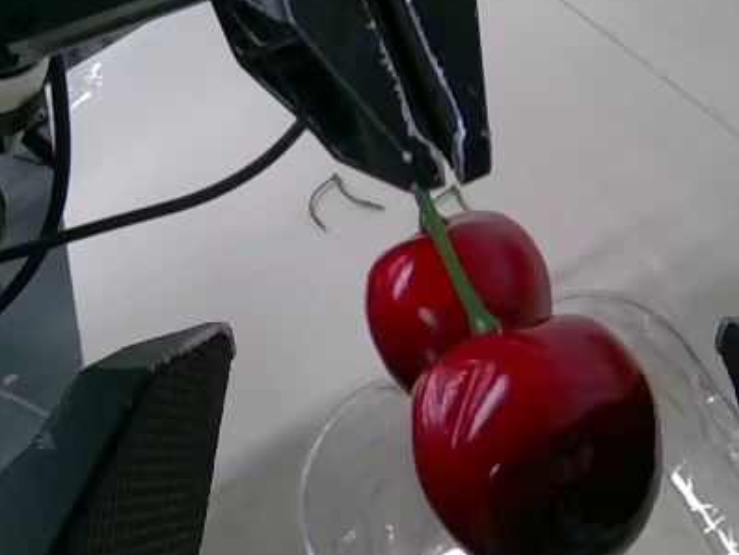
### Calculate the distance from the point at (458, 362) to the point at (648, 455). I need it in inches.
1 in

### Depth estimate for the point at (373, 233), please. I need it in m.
0.42 m

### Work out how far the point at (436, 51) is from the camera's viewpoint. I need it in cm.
8 cm

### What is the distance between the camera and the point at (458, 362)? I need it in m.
0.09 m

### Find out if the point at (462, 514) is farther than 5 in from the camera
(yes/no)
no

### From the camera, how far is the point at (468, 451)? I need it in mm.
79 mm

